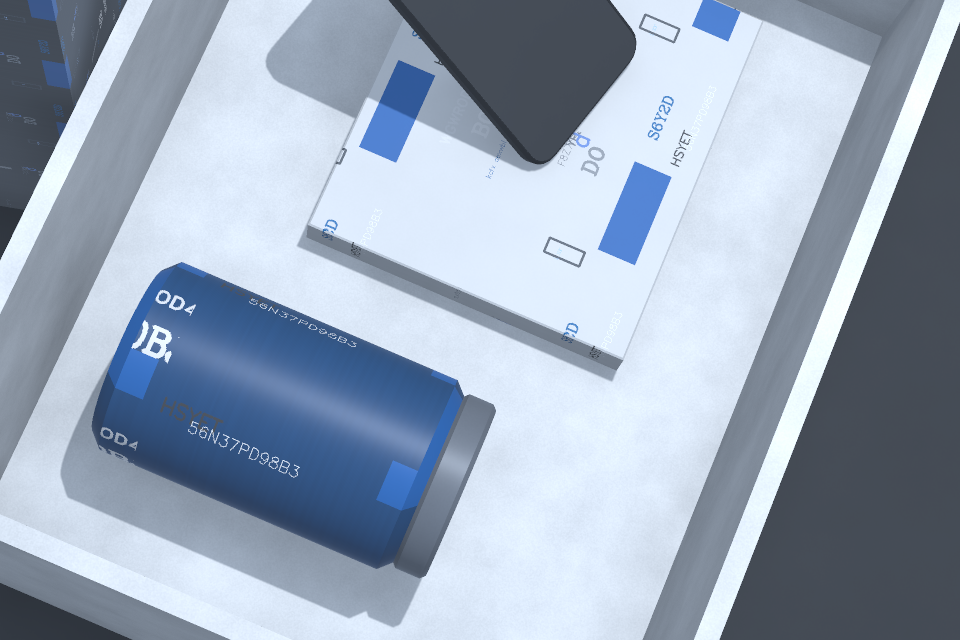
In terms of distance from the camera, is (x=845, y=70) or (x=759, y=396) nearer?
(x=759, y=396)

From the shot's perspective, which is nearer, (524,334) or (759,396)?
(759,396)

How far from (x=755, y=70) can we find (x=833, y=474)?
19.1 centimetres

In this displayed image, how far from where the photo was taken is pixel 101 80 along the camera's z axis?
94.0 centimetres

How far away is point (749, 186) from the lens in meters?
1.131

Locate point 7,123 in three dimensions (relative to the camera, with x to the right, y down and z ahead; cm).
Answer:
(-18.6, -7.8, 97.7)

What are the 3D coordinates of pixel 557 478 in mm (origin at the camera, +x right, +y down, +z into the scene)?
(34, 70, 1091)

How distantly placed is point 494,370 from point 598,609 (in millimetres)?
115

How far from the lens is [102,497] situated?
1.070 metres

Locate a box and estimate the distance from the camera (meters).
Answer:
(554,218), 1.095 meters

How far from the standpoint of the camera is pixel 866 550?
3.607 ft

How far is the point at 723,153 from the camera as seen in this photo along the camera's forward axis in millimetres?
1134

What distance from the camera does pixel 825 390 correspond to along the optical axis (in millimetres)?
1115

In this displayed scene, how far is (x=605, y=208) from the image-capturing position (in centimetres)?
109.9

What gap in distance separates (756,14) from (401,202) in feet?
0.643

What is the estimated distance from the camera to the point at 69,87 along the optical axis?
3.024 ft

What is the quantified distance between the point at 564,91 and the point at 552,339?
0.110 metres
